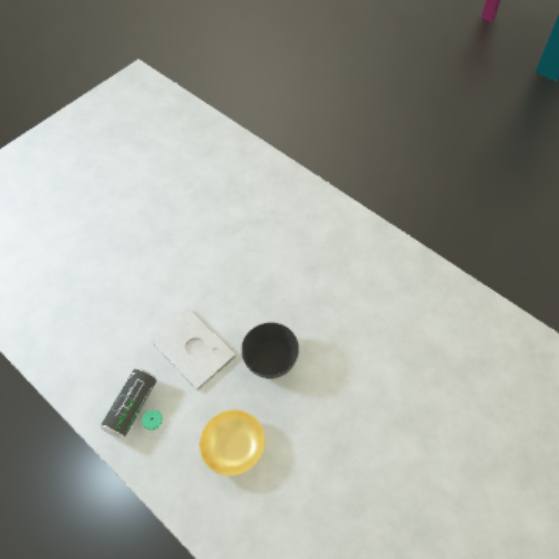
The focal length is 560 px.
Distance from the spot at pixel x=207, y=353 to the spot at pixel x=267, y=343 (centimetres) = 13.0 centimeters
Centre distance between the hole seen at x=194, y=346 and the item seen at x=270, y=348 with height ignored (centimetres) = 16.6 centimeters
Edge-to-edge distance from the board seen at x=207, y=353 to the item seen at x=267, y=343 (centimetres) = 2.5 centimeters
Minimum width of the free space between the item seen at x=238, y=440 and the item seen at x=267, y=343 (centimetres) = 7.5 centimeters
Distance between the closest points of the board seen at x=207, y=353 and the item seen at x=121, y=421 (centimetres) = 4.5 centimeters
